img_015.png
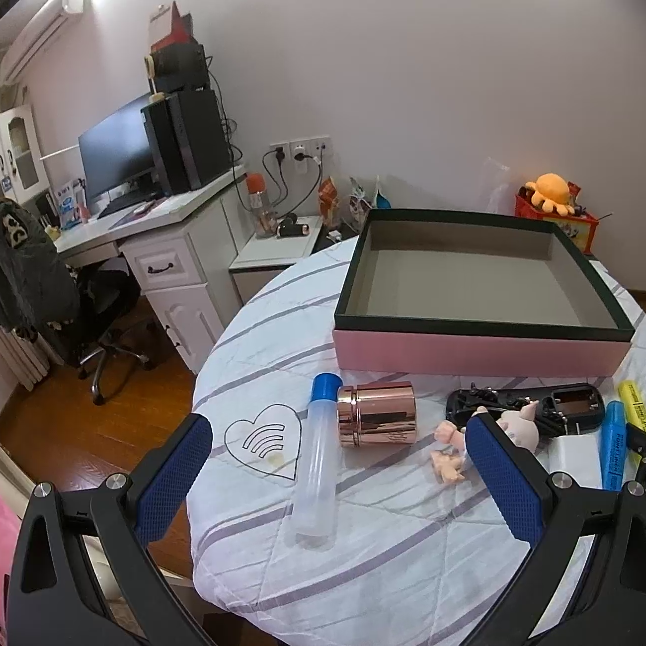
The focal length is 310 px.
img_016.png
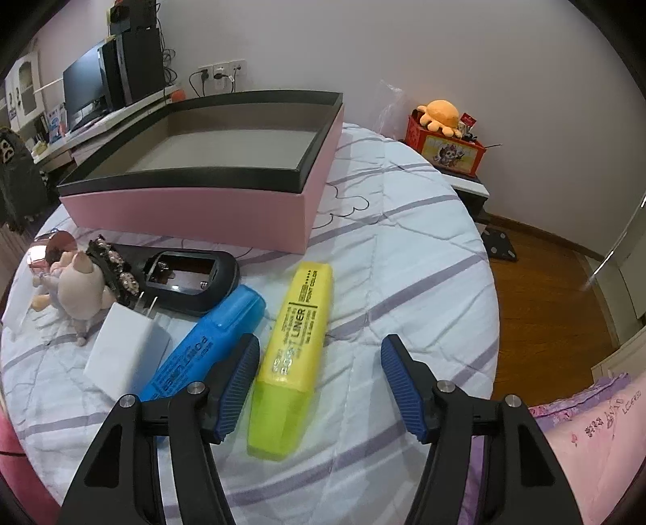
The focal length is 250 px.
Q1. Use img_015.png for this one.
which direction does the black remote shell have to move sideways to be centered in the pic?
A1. left

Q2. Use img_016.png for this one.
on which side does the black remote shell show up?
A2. left

